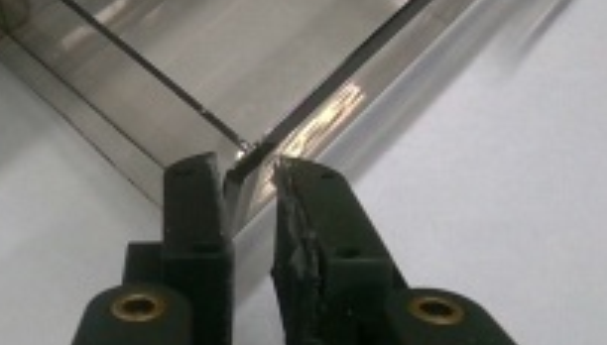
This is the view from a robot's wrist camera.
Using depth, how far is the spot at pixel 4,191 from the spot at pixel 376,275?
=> 3.2 inches
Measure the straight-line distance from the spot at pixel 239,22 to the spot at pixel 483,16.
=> 2.4 inches
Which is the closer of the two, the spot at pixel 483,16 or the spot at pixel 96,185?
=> the spot at pixel 96,185
